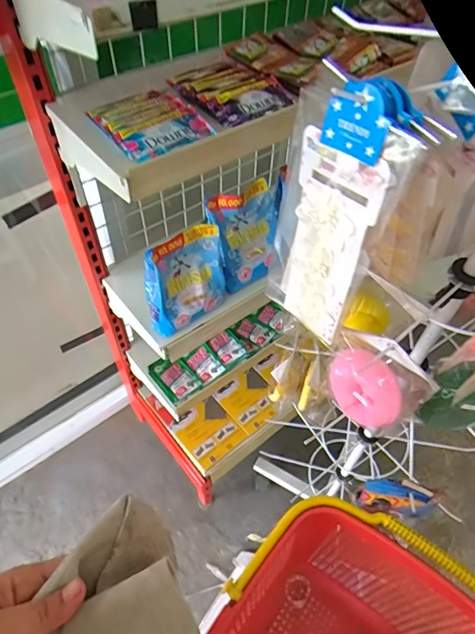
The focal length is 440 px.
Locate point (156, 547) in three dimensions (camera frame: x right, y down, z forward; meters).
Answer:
(-0.057, 0.161, 0.305)

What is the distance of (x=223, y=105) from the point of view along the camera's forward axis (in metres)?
0.588

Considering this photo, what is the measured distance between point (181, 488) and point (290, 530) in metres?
0.888

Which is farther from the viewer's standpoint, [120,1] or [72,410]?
[72,410]

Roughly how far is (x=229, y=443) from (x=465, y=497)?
30.44 inches

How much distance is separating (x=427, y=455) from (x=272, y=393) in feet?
2.950

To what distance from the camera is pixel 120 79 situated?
68.5 cm

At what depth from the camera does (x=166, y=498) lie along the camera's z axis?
4.210ft

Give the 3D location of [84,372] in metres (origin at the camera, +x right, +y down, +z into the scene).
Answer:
(-0.489, 0.176, 1.397)

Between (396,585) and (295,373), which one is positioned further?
(396,585)

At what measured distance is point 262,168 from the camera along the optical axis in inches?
19.06

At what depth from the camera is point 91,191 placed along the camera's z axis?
775 millimetres

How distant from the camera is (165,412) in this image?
3.900ft

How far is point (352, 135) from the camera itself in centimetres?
29.6

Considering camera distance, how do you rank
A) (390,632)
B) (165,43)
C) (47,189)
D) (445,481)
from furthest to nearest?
(445,481) > (47,189) > (165,43) > (390,632)

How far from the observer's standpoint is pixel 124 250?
93.4 centimetres

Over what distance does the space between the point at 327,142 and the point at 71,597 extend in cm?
34.3

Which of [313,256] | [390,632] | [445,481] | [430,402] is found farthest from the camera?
[445,481]

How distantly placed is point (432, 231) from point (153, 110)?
0.381 meters

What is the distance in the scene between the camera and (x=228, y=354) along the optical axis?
1070 millimetres

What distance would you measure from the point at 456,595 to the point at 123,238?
793mm

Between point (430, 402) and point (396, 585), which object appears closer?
point (430, 402)

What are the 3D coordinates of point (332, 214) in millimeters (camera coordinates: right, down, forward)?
(76, -82, 349)
